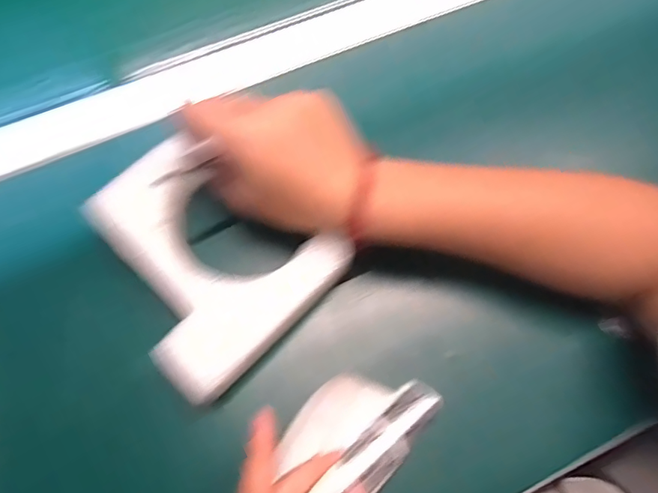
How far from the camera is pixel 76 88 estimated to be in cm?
120.6

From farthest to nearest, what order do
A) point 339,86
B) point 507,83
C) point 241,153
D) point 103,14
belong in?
1. point 103,14
2. point 339,86
3. point 507,83
4. point 241,153

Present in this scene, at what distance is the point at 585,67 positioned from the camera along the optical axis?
595 millimetres

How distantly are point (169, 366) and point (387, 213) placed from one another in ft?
0.514

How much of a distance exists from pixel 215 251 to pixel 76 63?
3.481 ft

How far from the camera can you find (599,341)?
0.339 metres

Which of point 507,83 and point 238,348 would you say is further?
point 507,83

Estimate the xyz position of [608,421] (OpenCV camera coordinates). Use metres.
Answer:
(0.188, 0.118, 0.329)

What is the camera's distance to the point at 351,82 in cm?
76.9

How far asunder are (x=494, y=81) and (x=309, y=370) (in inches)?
20.24

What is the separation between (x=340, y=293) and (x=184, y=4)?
114.5 cm

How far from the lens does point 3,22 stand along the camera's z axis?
41.56 inches

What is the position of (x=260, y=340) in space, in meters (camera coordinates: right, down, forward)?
(-0.043, 0.059, 0.305)

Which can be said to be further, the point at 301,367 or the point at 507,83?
the point at 507,83

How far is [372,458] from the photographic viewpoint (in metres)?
0.276

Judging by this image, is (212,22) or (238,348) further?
(212,22)

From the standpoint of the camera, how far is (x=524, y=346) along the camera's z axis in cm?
36.0

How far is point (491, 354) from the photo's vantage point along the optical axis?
37.2cm

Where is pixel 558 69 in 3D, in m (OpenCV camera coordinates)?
(0.290, -0.224, 0.617)

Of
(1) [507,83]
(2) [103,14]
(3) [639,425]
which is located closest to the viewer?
(3) [639,425]

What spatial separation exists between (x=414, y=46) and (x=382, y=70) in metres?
0.061

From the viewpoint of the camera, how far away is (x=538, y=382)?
0.355 meters

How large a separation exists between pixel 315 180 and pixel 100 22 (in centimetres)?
114.4
